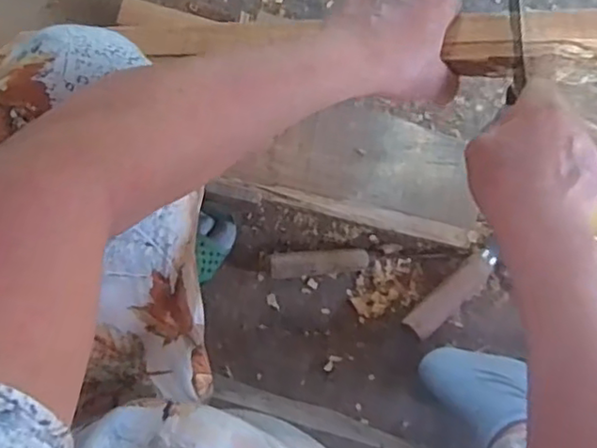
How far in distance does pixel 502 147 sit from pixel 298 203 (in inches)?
13.75

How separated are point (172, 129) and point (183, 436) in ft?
0.447

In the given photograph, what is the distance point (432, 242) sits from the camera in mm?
795

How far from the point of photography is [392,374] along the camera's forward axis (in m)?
0.761

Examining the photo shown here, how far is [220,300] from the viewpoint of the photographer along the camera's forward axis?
729 millimetres

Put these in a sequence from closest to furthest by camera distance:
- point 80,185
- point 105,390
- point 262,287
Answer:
point 80,185 < point 105,390 < point 262,287

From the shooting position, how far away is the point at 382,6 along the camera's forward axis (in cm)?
40.1

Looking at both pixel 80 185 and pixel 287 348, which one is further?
pixel 287 348

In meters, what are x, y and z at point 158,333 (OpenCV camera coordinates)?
(-0.091, 0.069, 0.392)

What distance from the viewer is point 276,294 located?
0.743 m

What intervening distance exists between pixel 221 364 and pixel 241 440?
1.409 feet

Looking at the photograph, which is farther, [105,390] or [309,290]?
[309,290]

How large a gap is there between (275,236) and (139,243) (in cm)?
40.0

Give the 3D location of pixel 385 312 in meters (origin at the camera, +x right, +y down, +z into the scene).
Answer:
(0.094, 0.099, 0.770)

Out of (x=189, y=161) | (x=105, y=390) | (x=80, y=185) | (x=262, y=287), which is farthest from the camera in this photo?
(x=262, y=287)

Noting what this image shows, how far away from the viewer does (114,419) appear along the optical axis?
27.9 centimetres

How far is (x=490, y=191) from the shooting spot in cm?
39.6

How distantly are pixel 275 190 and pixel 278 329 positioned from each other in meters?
0.162

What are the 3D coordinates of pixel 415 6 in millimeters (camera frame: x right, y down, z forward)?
(72, -142, 405)

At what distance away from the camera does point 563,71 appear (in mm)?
449

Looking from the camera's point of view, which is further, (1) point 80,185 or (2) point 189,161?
(2) point 189,161

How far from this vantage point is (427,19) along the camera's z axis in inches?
16.11

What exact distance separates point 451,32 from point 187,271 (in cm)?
24.8
